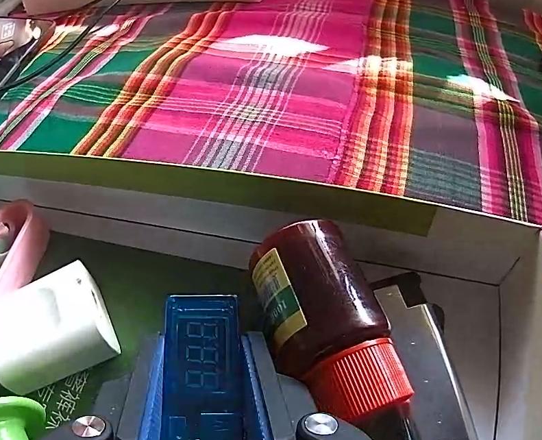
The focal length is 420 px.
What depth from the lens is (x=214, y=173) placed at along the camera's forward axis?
0.132 m

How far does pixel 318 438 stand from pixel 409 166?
138mm

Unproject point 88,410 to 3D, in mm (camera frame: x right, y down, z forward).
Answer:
(-57, 61, 115)

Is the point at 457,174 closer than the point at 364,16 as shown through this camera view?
Yes

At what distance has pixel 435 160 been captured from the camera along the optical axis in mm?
186

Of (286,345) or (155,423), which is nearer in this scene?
(155,423)

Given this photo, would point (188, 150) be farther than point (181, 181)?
Yes

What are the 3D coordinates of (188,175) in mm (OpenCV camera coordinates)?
(-27, -15, 136)

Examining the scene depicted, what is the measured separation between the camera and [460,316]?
0.133 m

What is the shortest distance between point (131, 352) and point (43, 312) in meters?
0.032

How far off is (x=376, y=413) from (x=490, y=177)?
5.25 inches

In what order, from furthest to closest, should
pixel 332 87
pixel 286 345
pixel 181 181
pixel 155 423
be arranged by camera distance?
pixel 332 87 → pixel 181 181 → pixel 286 345 → pixel 155 423

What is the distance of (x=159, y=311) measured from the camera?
0.455 feet

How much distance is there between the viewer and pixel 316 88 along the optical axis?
0.727 feet

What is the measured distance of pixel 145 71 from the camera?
235mm

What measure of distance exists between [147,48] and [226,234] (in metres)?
0.179

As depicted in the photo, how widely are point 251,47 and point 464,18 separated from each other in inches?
7.33

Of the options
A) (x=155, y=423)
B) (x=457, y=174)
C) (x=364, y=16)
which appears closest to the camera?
(x=155, y=423)

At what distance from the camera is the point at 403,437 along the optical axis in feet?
0.327

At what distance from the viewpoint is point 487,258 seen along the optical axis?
0.131m

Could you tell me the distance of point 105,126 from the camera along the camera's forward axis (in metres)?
0.207

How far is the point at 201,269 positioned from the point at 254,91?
0.373ft

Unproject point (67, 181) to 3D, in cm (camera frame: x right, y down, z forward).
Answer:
(-7.9, -1.6, 15.1)
